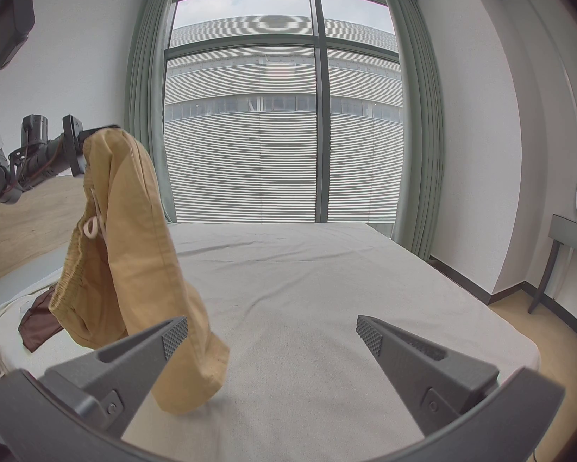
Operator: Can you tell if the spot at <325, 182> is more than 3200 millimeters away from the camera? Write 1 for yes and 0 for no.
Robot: 0
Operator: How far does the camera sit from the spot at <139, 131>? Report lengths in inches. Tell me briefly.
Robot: The spot at <139, 131> is at a depth of 42.0 inches.
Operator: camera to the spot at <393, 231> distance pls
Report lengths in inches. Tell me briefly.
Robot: The camera is separated from the spot at <393, 231> by 61.6 inches.
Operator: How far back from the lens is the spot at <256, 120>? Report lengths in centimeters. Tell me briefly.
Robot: The distance from the camera to the spot at <256, 120> is 134.5 centimeters.
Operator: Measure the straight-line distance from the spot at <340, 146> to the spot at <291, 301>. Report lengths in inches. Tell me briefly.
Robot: The Euclidean distance from the spot at <340, 146> to the spot at <291, 301> measures 51.4 inches.
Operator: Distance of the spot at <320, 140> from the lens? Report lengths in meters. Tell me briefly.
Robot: The spot at <320, 140> has a depth from the camera of 1.382 meters.
